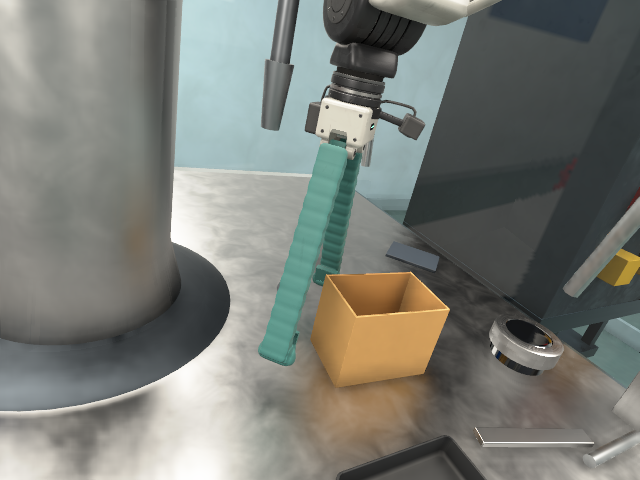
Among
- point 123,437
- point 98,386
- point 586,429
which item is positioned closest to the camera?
point 123,437

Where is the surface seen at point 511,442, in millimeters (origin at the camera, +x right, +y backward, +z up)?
(243, -514, -257)

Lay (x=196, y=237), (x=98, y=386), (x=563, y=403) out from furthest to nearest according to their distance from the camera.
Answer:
(x=196, y=237)
(x=563, y=403)
(x=98, y=386)

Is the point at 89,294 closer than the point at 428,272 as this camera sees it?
Yes

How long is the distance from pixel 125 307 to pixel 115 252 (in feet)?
0.259

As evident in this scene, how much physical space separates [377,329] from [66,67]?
0.444 metres

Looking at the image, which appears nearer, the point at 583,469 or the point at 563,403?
the point at 583,469

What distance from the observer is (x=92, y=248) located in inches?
18.70

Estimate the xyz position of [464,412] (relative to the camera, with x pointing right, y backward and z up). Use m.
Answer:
(0.199, -0.556, -0.237)

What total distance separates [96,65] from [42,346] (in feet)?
1.091

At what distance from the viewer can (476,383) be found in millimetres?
615

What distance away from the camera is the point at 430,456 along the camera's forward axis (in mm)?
476

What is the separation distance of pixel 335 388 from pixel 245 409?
12.6 cm

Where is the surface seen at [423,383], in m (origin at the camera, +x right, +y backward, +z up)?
(0.151, -0.592, -0.210)

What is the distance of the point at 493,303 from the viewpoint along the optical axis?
0.855 meters

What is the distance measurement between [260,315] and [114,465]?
11.71 inches

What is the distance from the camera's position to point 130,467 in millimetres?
399

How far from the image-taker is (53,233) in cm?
45.0

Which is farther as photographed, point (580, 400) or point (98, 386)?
point (580, 400)

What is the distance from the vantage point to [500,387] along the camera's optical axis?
618mm

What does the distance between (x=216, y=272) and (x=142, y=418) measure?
1.048 ft

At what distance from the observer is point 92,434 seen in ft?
1.382

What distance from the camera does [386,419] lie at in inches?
20.38
